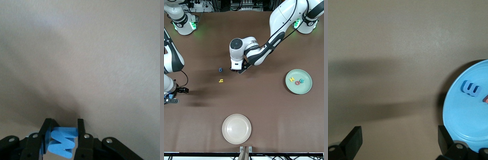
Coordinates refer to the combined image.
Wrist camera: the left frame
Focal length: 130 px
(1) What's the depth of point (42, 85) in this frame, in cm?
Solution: 14.8 cm.
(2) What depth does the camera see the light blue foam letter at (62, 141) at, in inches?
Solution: 5.8 in.
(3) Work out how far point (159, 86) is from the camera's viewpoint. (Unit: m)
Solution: 0.159 m.
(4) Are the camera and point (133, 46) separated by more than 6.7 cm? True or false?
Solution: True.
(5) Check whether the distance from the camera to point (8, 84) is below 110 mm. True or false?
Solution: False.
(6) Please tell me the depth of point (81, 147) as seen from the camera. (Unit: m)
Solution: 0.094 m.
